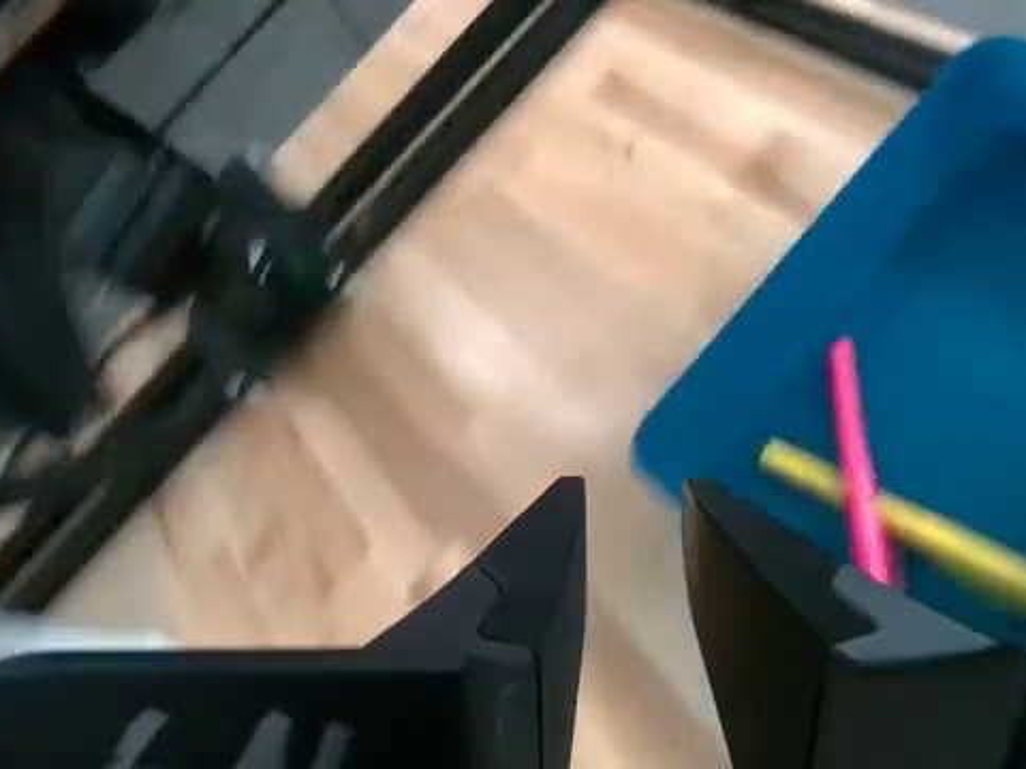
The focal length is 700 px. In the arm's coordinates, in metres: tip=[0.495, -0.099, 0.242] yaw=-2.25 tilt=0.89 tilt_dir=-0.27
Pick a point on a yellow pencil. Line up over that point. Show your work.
Yellow pencil: at (997, 569)
Going straight down, the gripper lands at: (832, 637)
Gap right in the picture ≈ 0.069 m
Gap up in the picture ≈ 0.023 m
Picture right, in the arm's axes = (cos(yaw), sin(yaw)) = (cos(-2.25), sin(-2.25)) = (-0.628, -0.778)
Picture up, in the arm's axes = (-sin(yaw), cos(yaw)) = (0.778, -0.628)
Move = gap right · picture right + gap up · picture up = 0.069 · (-0.628, -0.778) + 0.023 · (0.778, -0.628) = (-0.025, -0.068) m
Goal = tip + move = (0.495, -0.099) + (-0.025, -0.068) = (0.470, -0.167) m
Length of the move = √((-0.025)² + (-0.068)²) = 0.072 m
Already lined up (within 0.02 m)? 0.072 ≥ 0.02, so no
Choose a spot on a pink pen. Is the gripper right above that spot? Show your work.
Pink pen: at (868, 541)
Going straight down, the gripper lands at: (832, 637)
Gap right in the picture ≈ 0.022 m
Gap up in the picture ≈ 0.036 m
Picture right, in the arm's axes = (cos(yaw), sin(yaw)) = (cos(-2.25), sin(-2.25)) = (-0.628, -0.778)
Picture up, in the arm's axes = (-sin(yaw), cos(yaw)) = (0.778, -0.628)
Move = gap right · picture right + gap up · picture up = 0.022 · (-0.628, -0.778) + 0.036 · (0.778, -0.628) = (0.014, -0.040) m
Goal = tip + move = (0.495, -0.099) + (0.014, -0.040) = (0.509, -0.139) m
Length of the move = √(0.014² + (-0.040)²) = 0.042 m
Lined up (within 0.02 m)? 0.042 ≥ 0.02, so no
